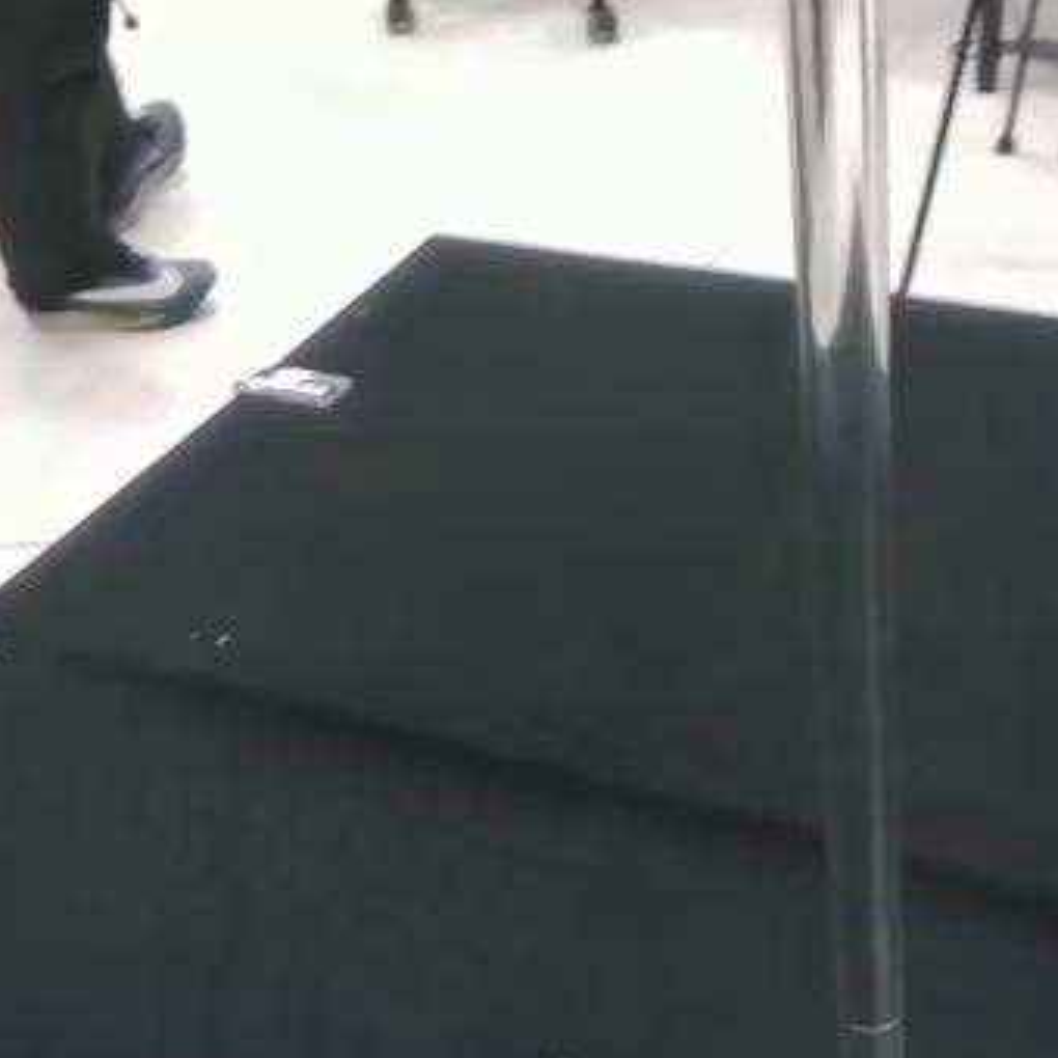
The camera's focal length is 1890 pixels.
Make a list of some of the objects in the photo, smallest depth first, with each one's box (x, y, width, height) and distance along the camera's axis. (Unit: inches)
1. dark sneaker: [31, 252, 187, 81], 97.1 in
2. dark sneaker: [112, 100, 75, 133], 108.9 in

